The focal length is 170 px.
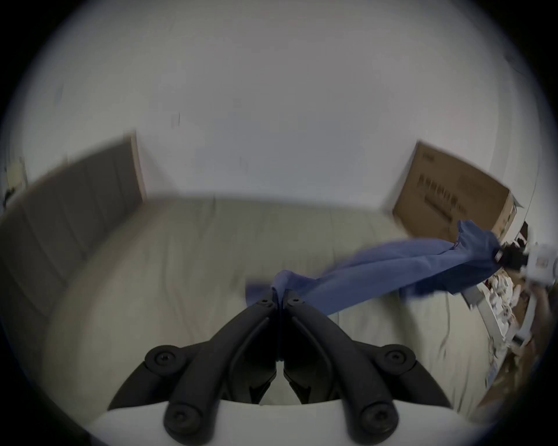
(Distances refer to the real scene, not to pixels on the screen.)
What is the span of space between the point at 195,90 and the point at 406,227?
122.3 centimetres

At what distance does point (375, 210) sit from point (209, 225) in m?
0.83

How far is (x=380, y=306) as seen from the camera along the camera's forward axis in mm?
347

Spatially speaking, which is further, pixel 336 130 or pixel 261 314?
pixel 336 130

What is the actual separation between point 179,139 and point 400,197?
124.6 cm

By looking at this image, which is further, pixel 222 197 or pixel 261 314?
pixel 222 197

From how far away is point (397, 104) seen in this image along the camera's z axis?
545 mm

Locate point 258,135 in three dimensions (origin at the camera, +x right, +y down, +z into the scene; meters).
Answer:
(-0.089, -0.384, 0.651)

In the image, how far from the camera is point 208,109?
1.821 ft

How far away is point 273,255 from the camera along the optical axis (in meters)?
0.47

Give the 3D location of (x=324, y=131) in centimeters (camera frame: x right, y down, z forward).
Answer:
(20.3, -41.7, 65.0)

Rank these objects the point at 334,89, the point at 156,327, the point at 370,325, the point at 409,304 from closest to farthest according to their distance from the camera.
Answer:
the point at 156,327 → the point at 370,325 → the point at 409,304 → the point at 334,89

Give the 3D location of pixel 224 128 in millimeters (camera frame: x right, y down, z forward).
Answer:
(-239, -416, 615)

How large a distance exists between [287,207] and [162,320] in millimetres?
600

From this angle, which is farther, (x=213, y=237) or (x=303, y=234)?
(x=303, y=234)

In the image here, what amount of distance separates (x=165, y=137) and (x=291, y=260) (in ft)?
2.58

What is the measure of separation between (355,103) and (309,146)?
0.31m

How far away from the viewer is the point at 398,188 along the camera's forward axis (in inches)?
33.05

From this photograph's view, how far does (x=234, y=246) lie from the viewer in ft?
1.55

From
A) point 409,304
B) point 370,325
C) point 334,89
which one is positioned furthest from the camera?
point 334,89

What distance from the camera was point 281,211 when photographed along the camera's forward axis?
26.61 inches

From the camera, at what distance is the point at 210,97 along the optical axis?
1.724 ft

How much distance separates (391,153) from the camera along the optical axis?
27.91 inches
